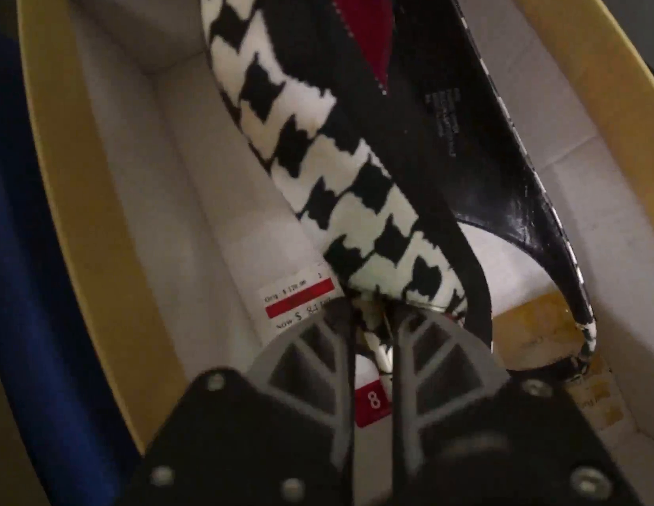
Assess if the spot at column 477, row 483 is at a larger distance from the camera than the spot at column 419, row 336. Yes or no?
No.

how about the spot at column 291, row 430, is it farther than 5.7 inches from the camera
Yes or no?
No.

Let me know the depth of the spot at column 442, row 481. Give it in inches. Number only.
2.3

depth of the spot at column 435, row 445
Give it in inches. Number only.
2.6

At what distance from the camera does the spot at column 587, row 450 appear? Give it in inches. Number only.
2.4

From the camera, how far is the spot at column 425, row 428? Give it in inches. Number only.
2.8

